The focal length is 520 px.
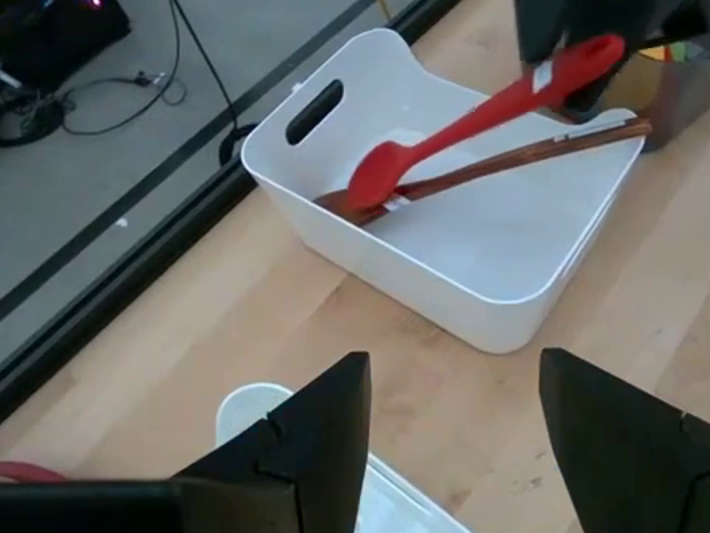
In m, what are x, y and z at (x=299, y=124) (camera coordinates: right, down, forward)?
(-0.035, -0.092, 0.342)

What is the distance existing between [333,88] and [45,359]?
0.257 m

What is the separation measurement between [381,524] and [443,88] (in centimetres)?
26.4

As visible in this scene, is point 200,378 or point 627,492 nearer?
point 627,492

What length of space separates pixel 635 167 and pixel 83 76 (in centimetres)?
231.7

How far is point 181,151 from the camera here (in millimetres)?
1801

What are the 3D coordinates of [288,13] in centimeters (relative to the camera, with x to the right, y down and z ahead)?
(-25.6, -99.7, 208.7)

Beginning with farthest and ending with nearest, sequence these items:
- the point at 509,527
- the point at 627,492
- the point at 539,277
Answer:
the point at 539,277 → the point at 509,527 → the point at 627,492

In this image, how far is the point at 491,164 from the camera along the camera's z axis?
0.955 feet

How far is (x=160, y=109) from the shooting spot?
1.937 metres

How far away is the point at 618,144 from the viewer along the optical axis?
0.269 m

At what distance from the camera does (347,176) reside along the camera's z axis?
38.4 cm

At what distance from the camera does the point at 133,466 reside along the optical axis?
0.308 meters

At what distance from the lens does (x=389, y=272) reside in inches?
11.07

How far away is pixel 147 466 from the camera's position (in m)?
0.306

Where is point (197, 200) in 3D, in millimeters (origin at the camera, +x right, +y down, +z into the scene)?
(-114, -48, 391)

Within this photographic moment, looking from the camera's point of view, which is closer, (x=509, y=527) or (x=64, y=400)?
(x=509, y=527)

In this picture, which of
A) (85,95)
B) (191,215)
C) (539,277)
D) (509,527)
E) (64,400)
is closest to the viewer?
(509,527)

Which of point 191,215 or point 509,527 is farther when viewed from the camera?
point 191,215

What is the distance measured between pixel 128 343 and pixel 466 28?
0.376 meters

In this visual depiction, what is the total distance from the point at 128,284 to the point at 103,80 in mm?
2059

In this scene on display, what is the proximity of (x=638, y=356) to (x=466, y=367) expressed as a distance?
9.6 centimetres

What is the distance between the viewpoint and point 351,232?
267mm
